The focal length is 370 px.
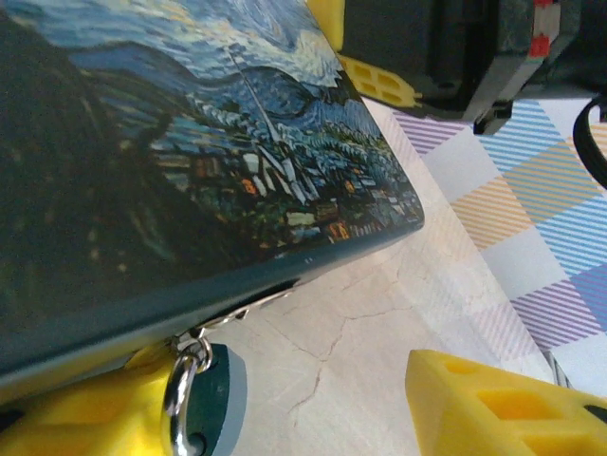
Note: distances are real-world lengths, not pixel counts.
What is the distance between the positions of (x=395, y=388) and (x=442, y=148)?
0.48m

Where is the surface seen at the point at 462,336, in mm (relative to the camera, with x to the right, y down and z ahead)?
(139, 91, 314)

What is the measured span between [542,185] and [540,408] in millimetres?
566

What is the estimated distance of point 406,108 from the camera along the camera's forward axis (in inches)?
6.53

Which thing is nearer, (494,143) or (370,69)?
(370,69)

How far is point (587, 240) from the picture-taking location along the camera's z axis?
51.6 cm

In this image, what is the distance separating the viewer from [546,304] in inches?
21.72

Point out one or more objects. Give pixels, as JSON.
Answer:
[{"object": "small teal padlock", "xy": [207, 403]}, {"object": "Starry Night lid", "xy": [190, 161]}]

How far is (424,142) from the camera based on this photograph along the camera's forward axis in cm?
60.3

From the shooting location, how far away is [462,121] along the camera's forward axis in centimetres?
15.9

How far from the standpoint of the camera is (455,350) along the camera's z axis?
0.29m

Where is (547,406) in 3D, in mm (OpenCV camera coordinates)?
(44, 31, 65)

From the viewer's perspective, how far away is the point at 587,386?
54.2cm

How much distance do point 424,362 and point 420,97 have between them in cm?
10.7

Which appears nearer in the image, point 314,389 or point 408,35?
point 408,35

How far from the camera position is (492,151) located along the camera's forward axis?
55.7 centimetres

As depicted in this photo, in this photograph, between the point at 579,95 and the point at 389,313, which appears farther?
the point at 389,313

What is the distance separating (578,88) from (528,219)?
480 millimetres
